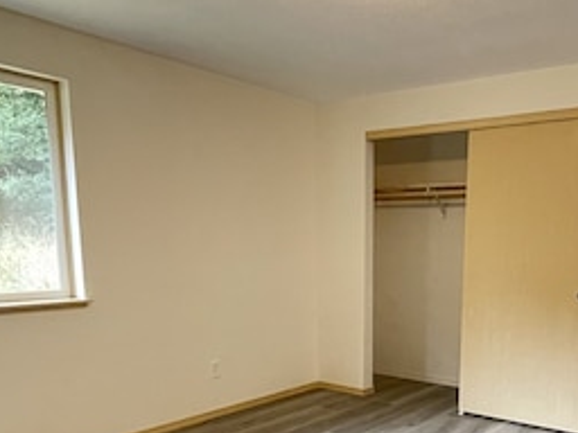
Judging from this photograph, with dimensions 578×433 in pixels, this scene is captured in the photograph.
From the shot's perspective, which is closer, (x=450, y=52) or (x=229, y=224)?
(x=450, y=52)

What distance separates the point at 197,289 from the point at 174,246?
32 cm

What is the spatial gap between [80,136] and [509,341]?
9.32 ft

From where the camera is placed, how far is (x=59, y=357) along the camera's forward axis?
3.33 metres

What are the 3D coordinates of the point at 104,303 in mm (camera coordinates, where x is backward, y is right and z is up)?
(-3523, -1015, -535)

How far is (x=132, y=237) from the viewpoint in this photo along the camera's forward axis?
368 centimetres

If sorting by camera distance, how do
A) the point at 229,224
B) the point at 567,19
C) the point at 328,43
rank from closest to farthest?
the point at 567,19 → the point at 328,43 → the point at 229,224

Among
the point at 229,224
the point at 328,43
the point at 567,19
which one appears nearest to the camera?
the point at 567,19

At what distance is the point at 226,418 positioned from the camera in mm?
3982

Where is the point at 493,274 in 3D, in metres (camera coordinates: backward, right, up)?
(-3.80, 1.41, -0.39)

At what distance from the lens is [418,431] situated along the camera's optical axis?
3.48m

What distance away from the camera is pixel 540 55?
3.35 meters

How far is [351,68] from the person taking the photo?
3.87m

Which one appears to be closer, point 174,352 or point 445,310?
point 174,352

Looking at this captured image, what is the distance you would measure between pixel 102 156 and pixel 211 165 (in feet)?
2.38

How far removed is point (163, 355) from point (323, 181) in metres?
1.91

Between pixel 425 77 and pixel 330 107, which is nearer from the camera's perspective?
pixel 425 77

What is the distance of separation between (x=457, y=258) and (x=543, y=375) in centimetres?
153

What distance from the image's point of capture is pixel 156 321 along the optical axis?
3758 millimetres

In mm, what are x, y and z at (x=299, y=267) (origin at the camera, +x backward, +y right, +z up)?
(-4676, 107, -432)

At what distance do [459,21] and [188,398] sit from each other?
2788 mm

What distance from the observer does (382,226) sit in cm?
534

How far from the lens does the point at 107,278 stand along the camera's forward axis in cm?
355
